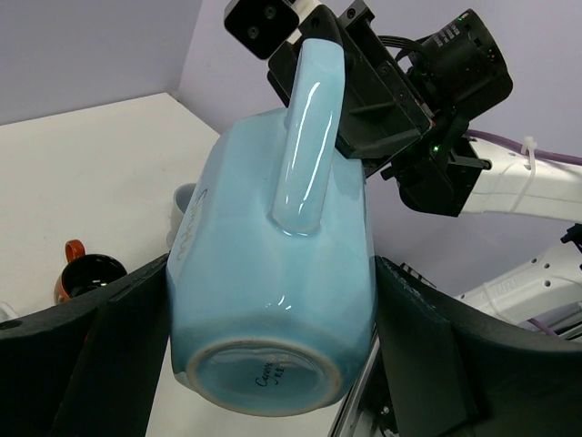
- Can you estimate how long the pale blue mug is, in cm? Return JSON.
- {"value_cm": 11.7}
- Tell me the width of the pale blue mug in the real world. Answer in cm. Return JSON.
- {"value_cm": 6.9}
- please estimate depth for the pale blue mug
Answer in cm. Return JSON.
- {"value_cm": 9.9}
